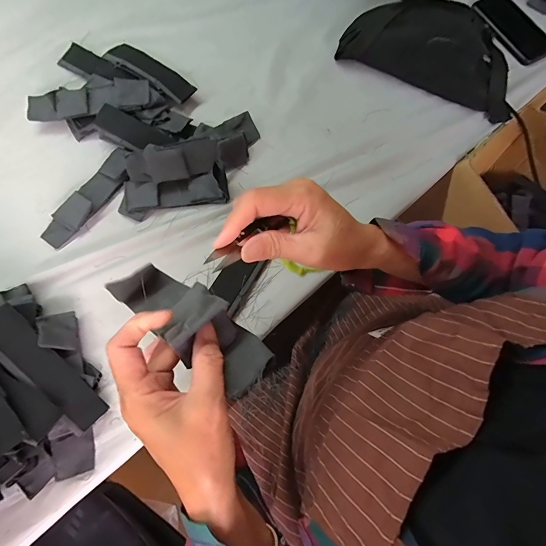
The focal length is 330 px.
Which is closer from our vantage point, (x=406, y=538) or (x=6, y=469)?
(x=406, y=538)

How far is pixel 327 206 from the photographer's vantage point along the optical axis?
23.7cm

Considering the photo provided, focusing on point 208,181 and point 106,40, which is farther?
point 106,40

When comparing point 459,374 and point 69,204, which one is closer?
point 459,374

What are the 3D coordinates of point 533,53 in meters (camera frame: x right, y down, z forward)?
(0.501, -0.423, 0.611)

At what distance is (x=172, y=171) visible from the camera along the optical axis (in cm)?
49.4

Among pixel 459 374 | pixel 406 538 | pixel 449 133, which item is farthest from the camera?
pixel 449 133

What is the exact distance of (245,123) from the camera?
1.762ft

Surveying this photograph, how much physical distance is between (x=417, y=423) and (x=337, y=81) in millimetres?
558

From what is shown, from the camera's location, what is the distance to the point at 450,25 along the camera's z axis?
508 mm

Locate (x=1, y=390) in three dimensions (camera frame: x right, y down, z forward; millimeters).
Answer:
(-307, 132, 387)

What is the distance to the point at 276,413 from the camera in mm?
494

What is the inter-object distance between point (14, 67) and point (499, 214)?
86.9cm

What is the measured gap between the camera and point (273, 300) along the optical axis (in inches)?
18.79

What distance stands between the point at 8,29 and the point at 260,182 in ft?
1.878

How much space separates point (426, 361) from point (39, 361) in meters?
0.439

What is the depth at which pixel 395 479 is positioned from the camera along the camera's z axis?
19.8cm

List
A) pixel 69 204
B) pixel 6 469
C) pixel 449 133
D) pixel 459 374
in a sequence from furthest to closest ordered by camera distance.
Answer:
1. pixel 449 133
2. pixel 69 204
3. pixel 6 469
4. pixel 459 374

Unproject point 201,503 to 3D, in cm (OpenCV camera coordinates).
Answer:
(-4.5, 14.3, 21.4)

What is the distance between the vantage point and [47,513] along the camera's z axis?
1.348 ft

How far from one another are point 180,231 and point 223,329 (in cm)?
29.2

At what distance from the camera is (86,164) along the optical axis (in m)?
0.532

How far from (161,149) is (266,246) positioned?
335mm
